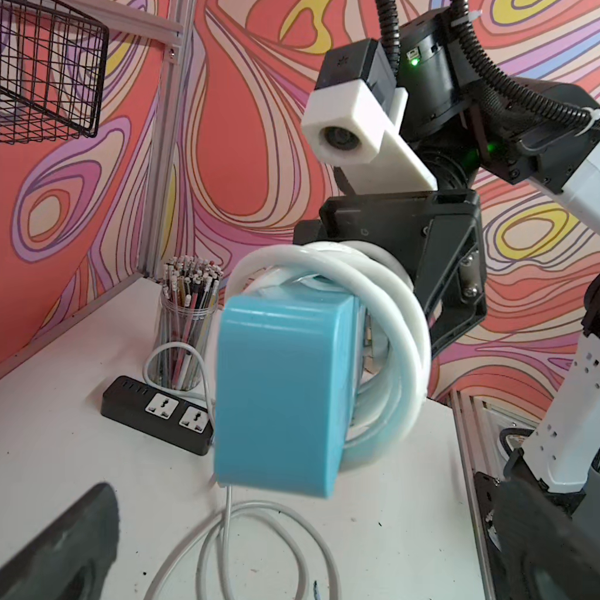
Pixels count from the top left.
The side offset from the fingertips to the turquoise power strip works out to 0.4 centimeters left.
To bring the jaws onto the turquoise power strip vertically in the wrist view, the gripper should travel 3.4 centimeters up.
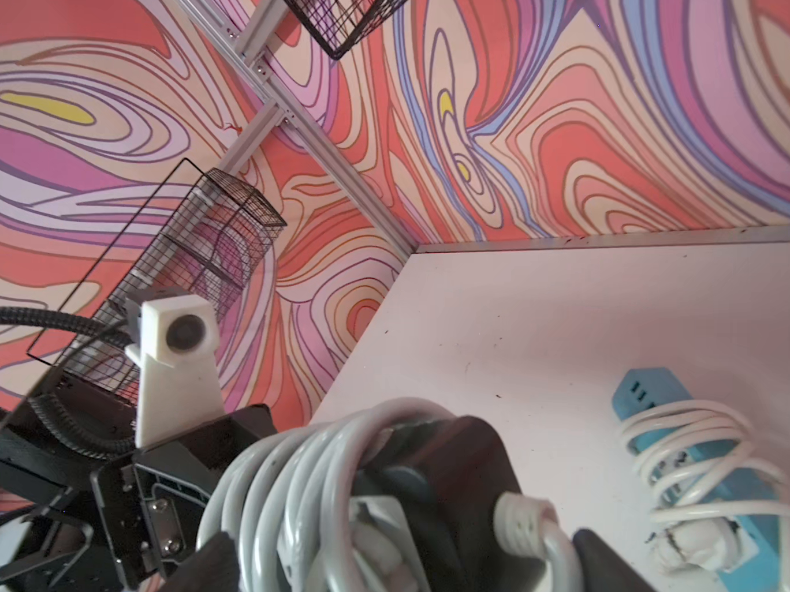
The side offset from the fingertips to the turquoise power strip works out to 20.9 centimeters right.
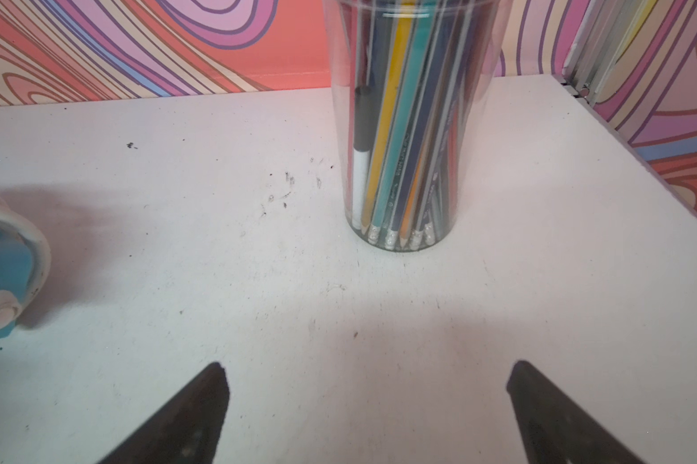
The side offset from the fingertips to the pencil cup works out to 1.8 centimeters right.
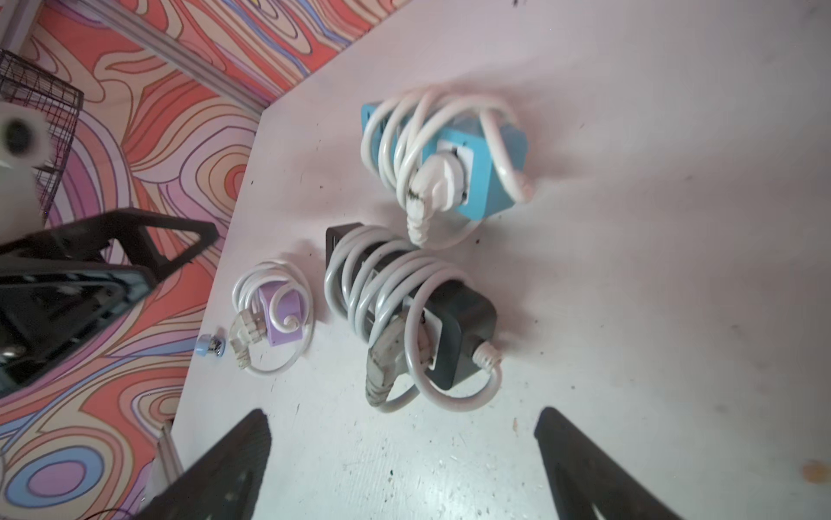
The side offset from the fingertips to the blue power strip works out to 3.4 centimeters right.
